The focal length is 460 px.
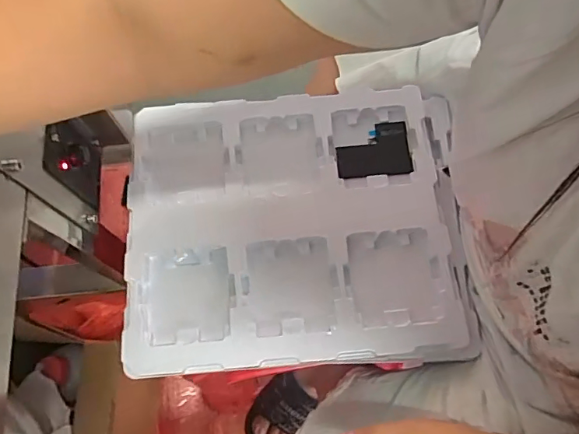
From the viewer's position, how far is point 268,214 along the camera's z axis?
0.47 meters

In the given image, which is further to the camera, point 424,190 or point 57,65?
point 424,190

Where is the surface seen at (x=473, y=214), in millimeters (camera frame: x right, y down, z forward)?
(119, -2, 297)

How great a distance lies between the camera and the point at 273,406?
0.73 metres

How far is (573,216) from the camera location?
0.21 metres

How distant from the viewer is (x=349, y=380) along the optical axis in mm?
522

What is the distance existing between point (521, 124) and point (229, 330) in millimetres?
310

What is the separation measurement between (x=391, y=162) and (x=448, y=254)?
0.376ft

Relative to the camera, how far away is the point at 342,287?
0.44 metres

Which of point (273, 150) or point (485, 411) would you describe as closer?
point (485, 411)

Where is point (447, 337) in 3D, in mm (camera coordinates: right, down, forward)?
(144, 110, 418)

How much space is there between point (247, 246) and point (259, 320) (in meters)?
0.07

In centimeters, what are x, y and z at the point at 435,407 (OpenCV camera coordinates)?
(13.1, 17.0, 41.2)

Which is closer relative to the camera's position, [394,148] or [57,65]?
[57,65]

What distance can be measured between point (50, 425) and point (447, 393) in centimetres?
54.6

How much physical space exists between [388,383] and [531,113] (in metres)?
0.35

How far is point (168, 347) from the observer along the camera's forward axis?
427 millimetres

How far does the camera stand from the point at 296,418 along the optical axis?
2.348ft

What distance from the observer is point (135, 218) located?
46.7 cm

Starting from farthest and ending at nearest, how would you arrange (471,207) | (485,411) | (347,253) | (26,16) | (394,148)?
(394,148) → (347,253) → (485,411) → (471,207) → (26,16)

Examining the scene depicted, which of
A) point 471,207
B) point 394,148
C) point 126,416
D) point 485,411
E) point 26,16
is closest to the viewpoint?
point 26,16

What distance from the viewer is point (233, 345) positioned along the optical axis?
16.65 inches

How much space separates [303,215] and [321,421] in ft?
0.70
